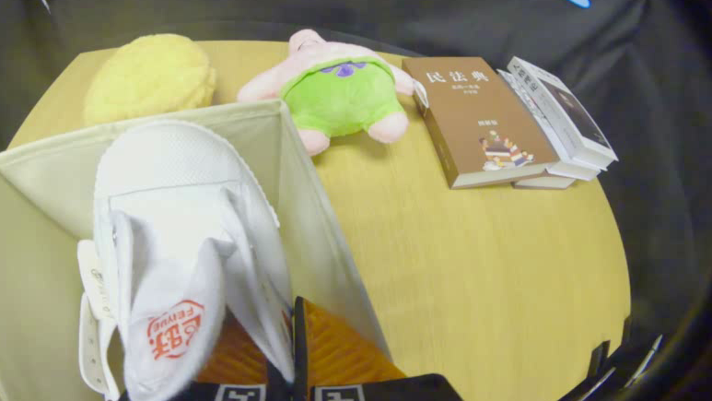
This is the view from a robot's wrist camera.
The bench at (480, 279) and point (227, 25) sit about 0.755 metres from each other.
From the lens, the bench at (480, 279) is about 0.337 metres away.
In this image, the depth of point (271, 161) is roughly 0.185 metres.
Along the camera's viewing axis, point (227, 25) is 0.546 metres out.
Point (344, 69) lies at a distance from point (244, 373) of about 0.316 metres.
